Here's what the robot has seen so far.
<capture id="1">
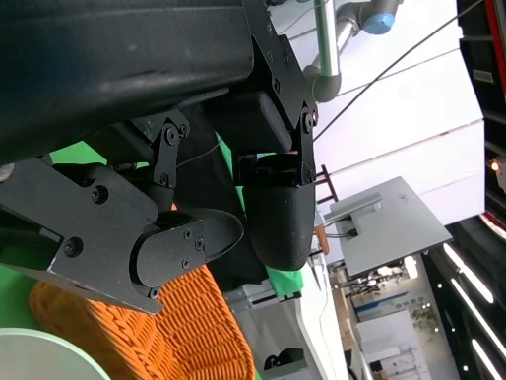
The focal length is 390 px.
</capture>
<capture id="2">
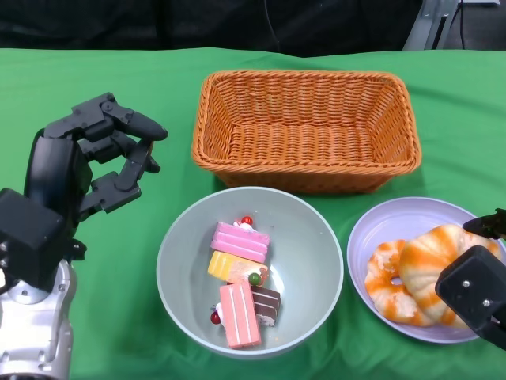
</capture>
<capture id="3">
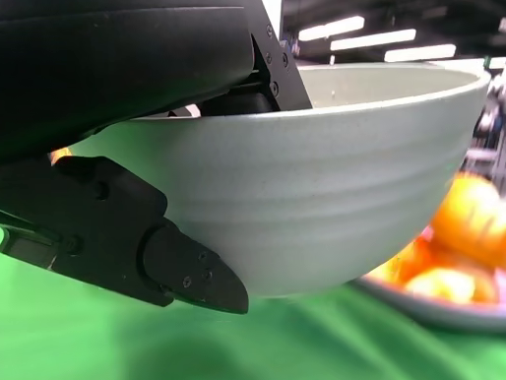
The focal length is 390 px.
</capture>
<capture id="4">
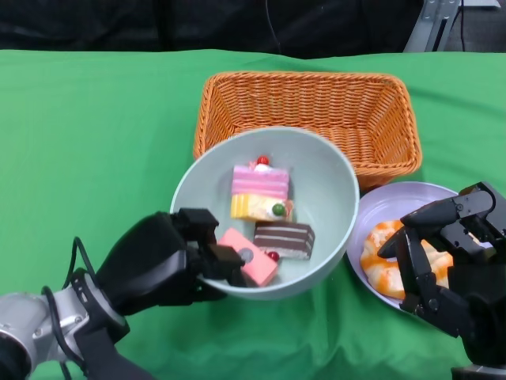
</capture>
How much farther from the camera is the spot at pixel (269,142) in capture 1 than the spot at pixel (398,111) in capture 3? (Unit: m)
0.032

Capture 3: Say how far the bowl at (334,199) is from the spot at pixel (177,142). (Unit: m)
0.053

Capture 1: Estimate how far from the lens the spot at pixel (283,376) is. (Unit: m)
1.125

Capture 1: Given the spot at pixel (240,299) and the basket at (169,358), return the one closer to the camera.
basket at (169,358)

